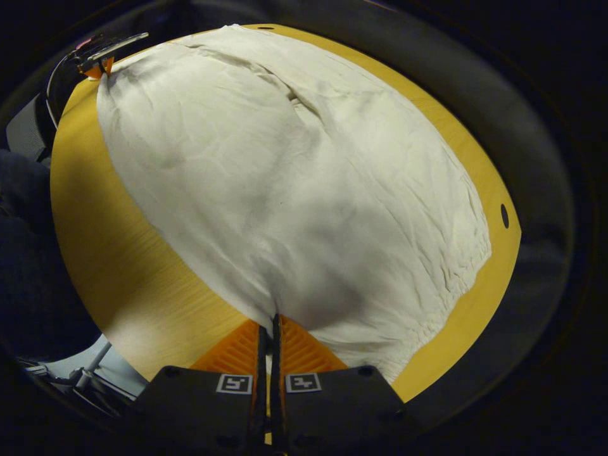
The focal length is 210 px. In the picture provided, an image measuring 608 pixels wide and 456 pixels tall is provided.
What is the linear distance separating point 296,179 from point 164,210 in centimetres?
11.1

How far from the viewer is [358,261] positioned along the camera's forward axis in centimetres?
15.6

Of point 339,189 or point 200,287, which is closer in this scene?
point 200,287

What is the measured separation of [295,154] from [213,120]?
93 millimetres

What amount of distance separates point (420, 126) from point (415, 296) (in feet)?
0.86

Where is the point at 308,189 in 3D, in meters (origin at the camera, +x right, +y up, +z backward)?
(0.004, 0.035, -0.161)

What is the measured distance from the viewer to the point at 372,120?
207mm

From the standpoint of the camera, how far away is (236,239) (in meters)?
0.14

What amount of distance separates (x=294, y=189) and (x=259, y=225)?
0.04m

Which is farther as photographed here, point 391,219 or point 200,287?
point 391,219

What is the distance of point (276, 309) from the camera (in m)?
0.14

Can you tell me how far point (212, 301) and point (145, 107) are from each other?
10.42 inches

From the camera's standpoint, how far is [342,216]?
0.16 meters

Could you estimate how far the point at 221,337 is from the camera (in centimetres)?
12.5

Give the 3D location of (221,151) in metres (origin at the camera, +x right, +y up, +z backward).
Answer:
(-0.068, 0.077, -0.153)

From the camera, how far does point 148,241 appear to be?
0.412 feet

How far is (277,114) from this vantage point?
6.81 inches

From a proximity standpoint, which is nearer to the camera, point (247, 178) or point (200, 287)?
point (200, 287)

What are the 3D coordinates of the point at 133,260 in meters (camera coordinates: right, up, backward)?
(-0.136, -0.030, -0.119)

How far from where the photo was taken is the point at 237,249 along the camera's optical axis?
0.459 ft

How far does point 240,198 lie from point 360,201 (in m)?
0.10
